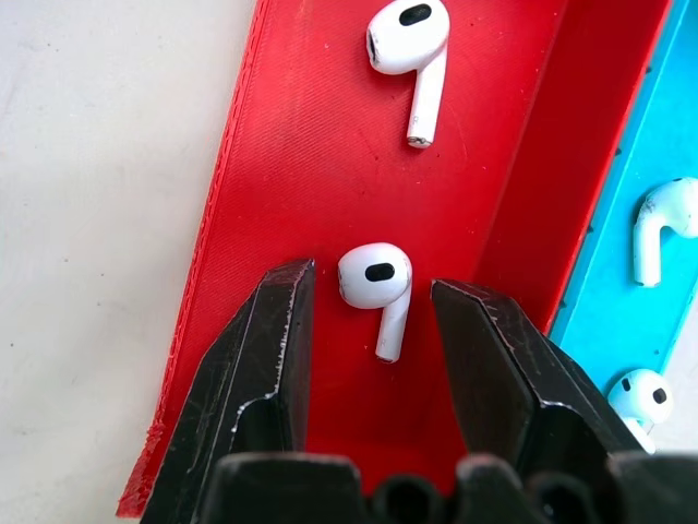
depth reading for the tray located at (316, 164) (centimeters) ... 10.3
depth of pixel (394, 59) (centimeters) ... 9.4
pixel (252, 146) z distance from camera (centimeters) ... 10.1
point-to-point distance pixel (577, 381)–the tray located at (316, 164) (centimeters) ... 7.0
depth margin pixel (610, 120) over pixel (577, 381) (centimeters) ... 2.3
